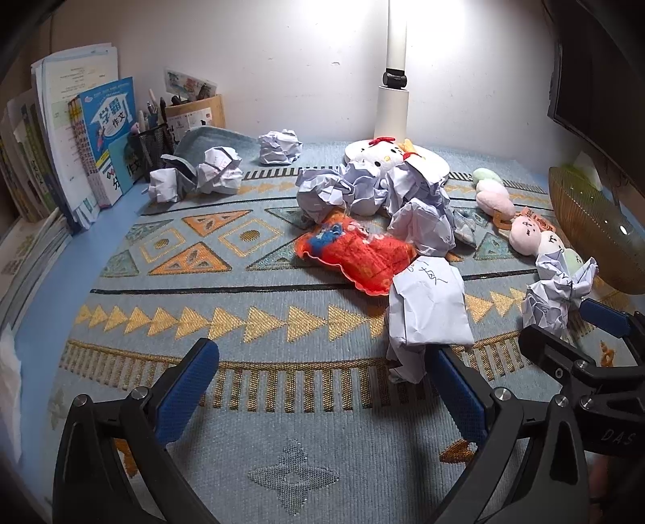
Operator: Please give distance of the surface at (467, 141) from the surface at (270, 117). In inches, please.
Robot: 14.5 in
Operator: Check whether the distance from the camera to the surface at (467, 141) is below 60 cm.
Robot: yes
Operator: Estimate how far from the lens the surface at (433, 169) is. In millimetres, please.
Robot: 184 mm
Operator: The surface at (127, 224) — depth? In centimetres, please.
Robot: 24.6 cm
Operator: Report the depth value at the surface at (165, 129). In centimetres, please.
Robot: 29.2 cm
